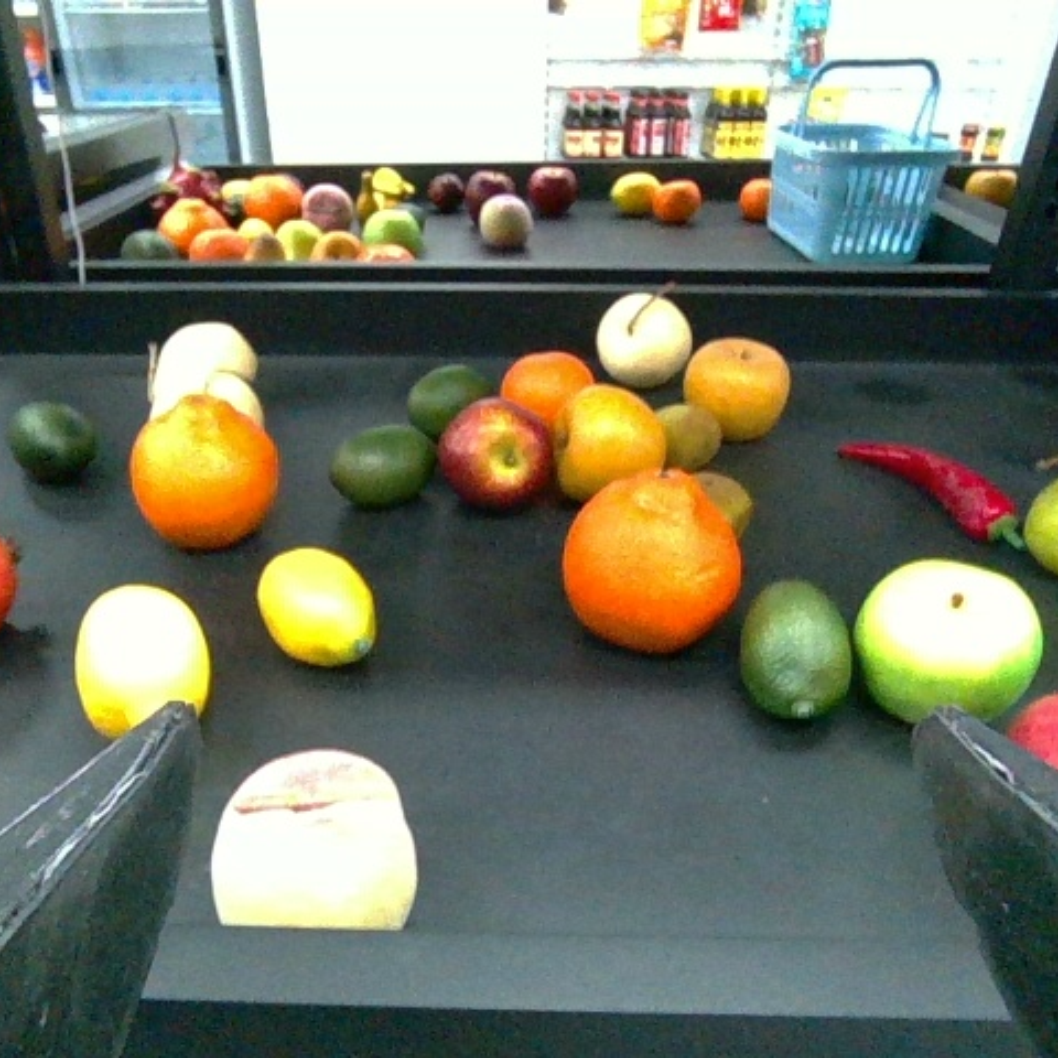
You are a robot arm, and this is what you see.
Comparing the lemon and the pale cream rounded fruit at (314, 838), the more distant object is the lemon.
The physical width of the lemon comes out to 67 mm.
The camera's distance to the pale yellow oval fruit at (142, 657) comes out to 440 mm.
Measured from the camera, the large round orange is 585 mm away.
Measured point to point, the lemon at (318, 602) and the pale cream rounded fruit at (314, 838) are 178 mm apart.
